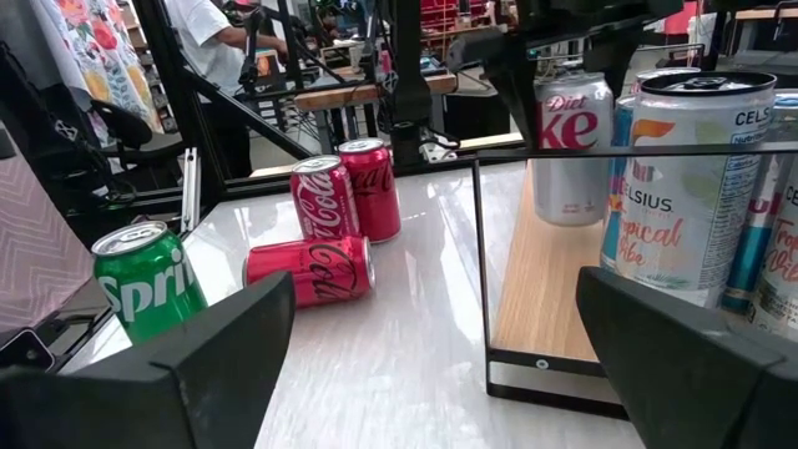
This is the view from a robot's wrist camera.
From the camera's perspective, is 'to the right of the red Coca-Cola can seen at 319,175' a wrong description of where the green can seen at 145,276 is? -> Yes.
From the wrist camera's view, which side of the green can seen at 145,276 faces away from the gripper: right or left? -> Left.
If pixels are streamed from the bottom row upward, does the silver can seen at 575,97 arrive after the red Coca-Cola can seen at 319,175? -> Yes.
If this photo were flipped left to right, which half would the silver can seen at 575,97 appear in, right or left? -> Left.
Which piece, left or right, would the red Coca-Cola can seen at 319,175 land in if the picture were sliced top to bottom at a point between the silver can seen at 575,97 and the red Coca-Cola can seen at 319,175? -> Left.
